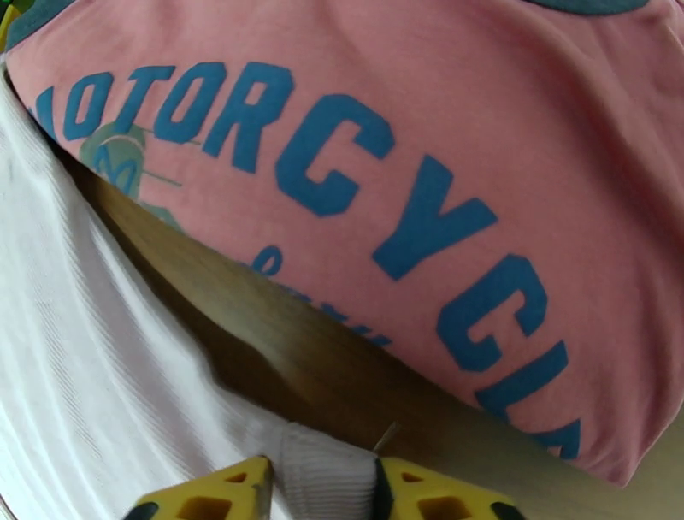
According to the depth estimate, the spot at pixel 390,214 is 8 centimetres from the camera.
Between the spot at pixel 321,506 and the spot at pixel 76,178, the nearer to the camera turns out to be the spot at pixel 321,506.
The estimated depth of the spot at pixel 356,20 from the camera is 8 centimetres.
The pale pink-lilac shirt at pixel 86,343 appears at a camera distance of 11 centimetres.
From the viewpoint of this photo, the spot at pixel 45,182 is 10 centimetres away.
